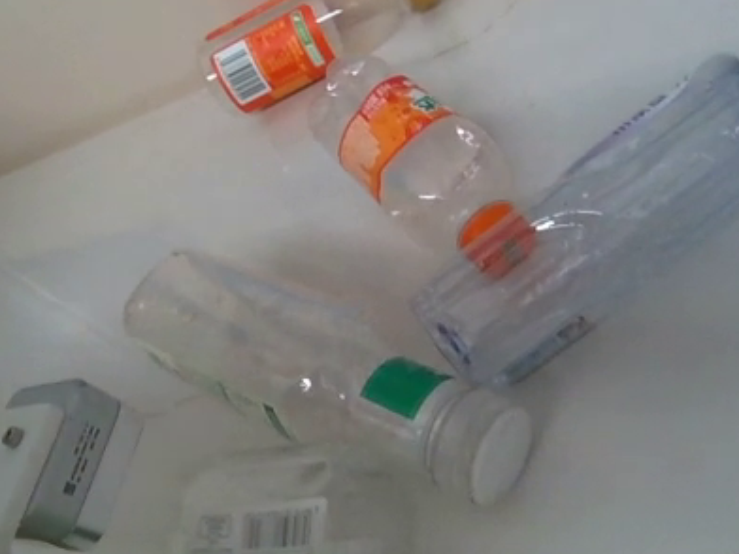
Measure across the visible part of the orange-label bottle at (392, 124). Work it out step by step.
Actual size ~ 5.3 cm
Edges: (350, 174), (421, 91)
Size in pixels = sqrt((421 - 350)**2 + (174 - 91)**2) = 109 px
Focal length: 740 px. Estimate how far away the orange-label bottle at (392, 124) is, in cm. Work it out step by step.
Distance from the camera = focal length * actual size / size in pixels = 740 * 5.3 / 109 = 36.0 cm
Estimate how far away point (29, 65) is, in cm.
61.2
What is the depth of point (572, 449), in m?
0.283
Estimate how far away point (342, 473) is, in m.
0.297
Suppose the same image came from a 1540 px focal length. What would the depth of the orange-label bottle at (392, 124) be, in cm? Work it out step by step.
Distance from the camera = focal length * actual size / size in pixels = 1540 * 5.3 / 109 = 74.9 cm
